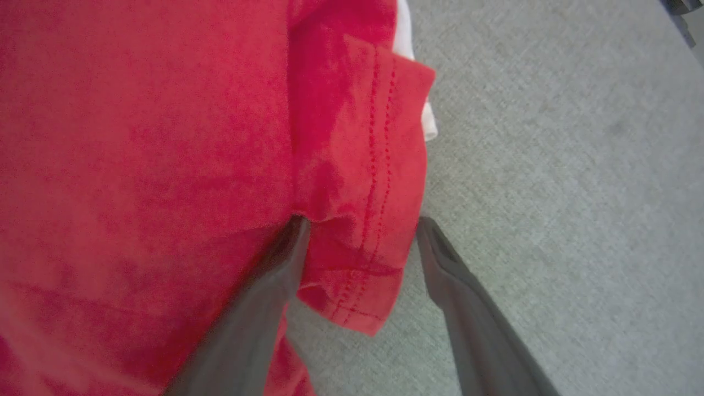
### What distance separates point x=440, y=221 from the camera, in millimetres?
about 104 mm

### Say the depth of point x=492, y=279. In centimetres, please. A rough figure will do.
about 11 cm

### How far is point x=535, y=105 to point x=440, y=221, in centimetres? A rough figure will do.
about 6 cm

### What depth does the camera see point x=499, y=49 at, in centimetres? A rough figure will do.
about 10 cm

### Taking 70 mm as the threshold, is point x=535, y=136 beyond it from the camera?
yes

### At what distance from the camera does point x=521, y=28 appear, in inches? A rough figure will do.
about 4 in

